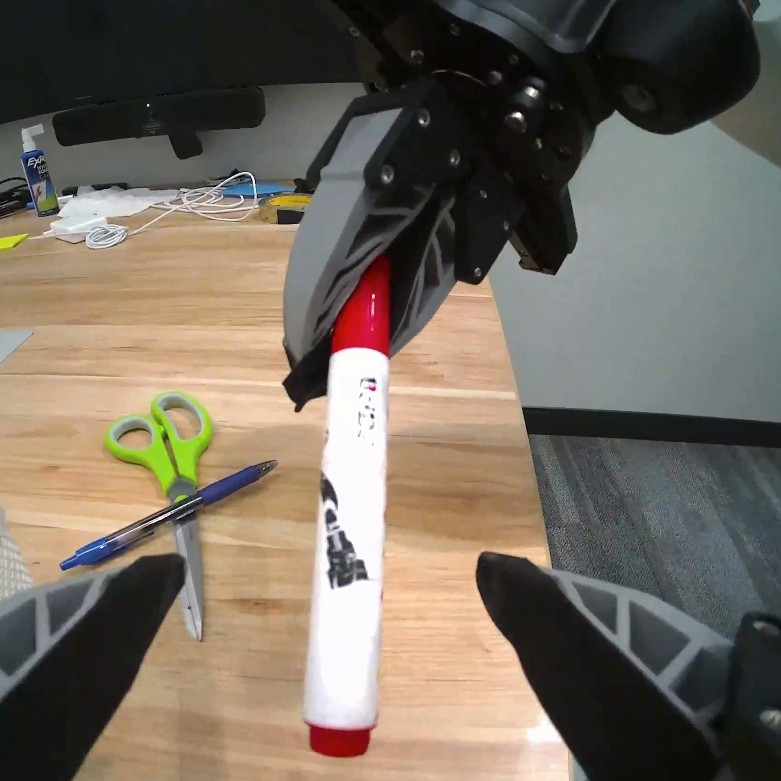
The red marker at x=348, y=567 length? A rough figure will do.
Answer: 12 centimetres
In the actual world, the red cap at x=335, y=743 is how far from the scissors at x=172, y=457? A rough figure will do.
Answer: 26 centimetres
what depth is the scissors at
A rough figure will do.
Answer: 32 centimetres
